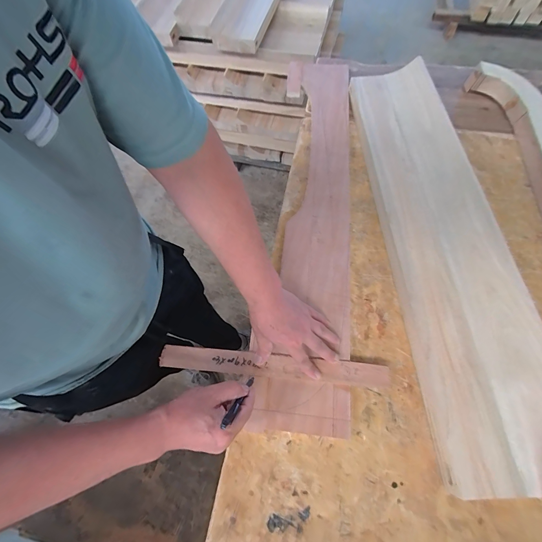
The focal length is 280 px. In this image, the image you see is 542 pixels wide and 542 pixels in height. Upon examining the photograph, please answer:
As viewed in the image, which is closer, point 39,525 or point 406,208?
point 406,208

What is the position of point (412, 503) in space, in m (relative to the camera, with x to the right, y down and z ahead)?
(0.208, 0.343, 0.417)

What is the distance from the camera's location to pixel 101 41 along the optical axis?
193mm

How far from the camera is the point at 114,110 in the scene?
0.23 metres

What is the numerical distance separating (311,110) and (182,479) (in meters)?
1.36

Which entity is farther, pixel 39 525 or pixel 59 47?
pixel 39 525

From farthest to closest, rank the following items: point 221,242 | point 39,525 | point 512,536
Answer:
point 39,525
point 512,536
point 221,242

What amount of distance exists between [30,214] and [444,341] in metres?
0.55

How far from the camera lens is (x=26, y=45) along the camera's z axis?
0.527 ft

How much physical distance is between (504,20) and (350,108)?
1.68 metres

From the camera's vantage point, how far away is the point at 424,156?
0.63 m

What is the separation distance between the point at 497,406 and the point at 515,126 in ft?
2.23

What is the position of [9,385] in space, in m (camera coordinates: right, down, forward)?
(-0.207, 0.091, 0.224)

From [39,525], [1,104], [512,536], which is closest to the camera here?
[1,104]

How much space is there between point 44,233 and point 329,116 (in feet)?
2.44

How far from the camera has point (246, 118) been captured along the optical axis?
1355mm

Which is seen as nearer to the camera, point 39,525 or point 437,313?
point 437,313

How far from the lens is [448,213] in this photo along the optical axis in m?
0.55

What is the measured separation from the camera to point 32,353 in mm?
224

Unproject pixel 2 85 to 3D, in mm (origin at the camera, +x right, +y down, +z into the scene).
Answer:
(-148, -102, 156)

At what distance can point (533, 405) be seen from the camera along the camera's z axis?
41.4 centimetres

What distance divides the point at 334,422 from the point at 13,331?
429mm

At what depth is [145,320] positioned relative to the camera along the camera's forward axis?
47.8 centimetres
